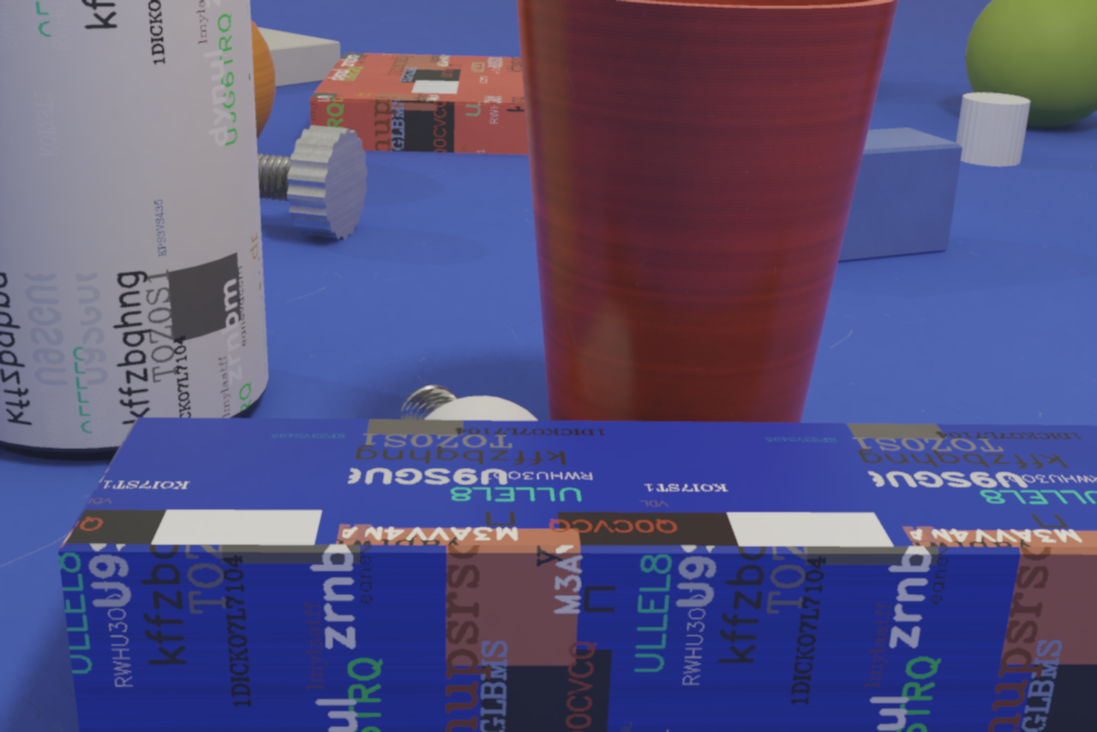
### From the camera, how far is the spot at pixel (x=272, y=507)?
20.0 centimeters

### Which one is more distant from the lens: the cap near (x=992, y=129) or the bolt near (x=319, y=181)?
the cap

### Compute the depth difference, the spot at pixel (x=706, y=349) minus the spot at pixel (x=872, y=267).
-19.9 centimeters

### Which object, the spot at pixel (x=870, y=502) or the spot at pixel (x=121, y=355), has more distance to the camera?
the spot at pixel (x=121, y=355)

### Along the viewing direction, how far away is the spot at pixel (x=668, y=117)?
23.6 centimeters

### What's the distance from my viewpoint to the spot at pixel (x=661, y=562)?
19.3 centimeters

